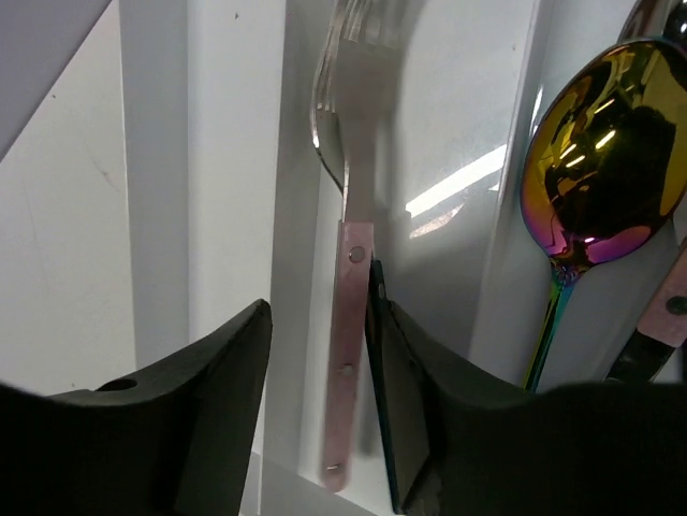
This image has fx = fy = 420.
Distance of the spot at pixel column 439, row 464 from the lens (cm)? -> Close to 6.5 centimetres.
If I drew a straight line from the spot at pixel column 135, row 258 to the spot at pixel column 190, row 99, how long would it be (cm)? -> Roughly 8.2 centimetres in a straight line.
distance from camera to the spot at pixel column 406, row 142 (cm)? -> Looks like 16.0 centimetres.
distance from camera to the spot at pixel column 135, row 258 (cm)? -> It's about 19.9 centimetres away.
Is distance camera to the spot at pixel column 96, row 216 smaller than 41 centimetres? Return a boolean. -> True
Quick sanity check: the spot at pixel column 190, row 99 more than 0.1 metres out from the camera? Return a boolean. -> True
